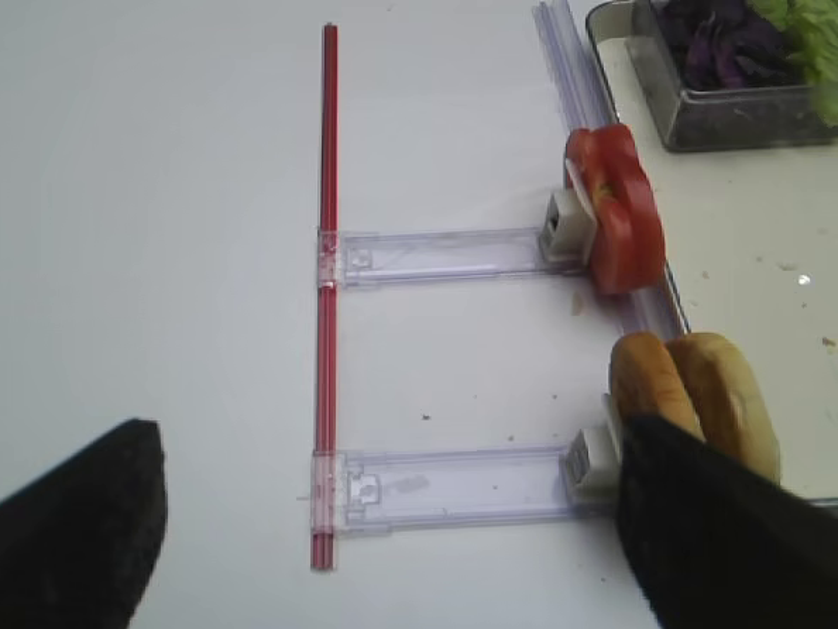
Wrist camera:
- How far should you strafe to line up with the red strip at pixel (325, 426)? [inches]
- I'd say 1.2 inches left.
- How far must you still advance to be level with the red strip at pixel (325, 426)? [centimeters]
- 20.2 centimeters along the approach axis.
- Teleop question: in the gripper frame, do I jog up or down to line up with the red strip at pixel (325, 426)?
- It's down in the gripper's frame.
